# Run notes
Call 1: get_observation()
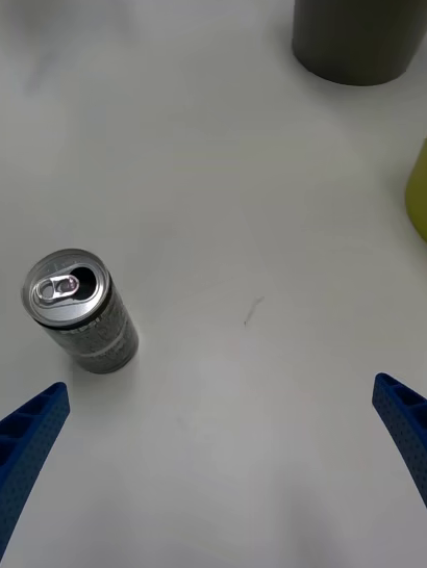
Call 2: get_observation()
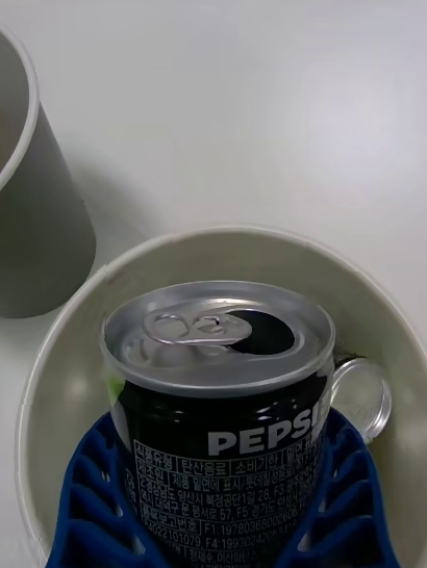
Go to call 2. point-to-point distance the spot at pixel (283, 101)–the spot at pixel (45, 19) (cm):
36.4
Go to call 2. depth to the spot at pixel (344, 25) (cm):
58.2
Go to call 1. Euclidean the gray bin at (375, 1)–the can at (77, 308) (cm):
42.1
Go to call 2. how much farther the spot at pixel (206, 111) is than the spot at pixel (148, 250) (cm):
30.2
